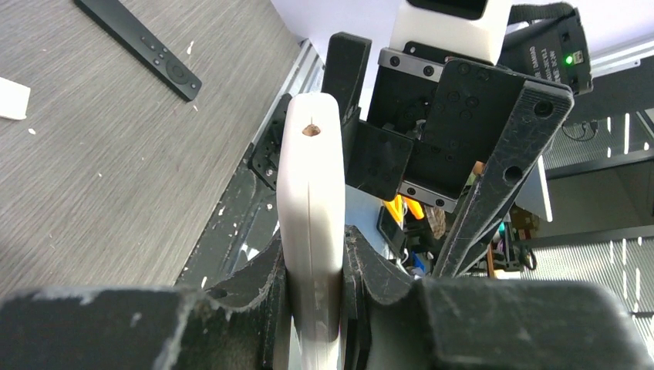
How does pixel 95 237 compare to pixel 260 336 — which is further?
pixel 95 237

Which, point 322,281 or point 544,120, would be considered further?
point 544,120

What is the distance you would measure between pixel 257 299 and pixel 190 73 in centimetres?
43.9

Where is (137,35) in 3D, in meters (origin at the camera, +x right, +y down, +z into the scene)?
(-0.218, -0.174, 0.380)

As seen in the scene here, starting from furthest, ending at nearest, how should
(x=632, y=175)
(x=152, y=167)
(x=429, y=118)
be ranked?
(x=632, y=175)
(x=152, y=167)
(x=429, y=118)

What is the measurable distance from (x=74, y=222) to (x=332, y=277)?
30.7cm

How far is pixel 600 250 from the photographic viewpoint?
12.011 feet

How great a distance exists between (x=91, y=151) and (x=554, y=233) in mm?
4610

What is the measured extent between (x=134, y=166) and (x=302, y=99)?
12.71 inches

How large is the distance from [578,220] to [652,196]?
76.1 cm

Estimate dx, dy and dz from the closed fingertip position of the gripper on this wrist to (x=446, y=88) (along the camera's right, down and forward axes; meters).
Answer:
(0.067, -0.070, 0.028)

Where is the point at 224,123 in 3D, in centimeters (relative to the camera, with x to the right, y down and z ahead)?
(-14.9, -9.0, 48.3)

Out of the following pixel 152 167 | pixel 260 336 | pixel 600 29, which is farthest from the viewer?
pixel 600 29

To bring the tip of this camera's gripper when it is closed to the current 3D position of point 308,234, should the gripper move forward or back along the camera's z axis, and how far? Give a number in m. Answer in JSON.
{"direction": "back", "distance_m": 0.068}

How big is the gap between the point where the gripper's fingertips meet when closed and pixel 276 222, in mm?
387

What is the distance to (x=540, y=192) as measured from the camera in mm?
902

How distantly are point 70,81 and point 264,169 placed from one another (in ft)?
0.869

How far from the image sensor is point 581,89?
0.212 meters

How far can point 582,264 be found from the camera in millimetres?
3704

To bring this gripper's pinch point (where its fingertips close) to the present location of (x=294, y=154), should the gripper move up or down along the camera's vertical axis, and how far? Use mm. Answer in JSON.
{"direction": "up", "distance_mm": 26}

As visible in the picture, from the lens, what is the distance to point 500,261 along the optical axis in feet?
9.310

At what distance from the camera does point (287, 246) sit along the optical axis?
8.6 centimetres

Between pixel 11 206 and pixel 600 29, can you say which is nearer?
pixel 11 206

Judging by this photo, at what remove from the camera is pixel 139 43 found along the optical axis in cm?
38.0

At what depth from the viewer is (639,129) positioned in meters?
3.973

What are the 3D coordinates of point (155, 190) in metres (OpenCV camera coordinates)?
(-0.192, 0.005, 0.370)

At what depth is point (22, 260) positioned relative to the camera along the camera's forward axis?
26.2cm
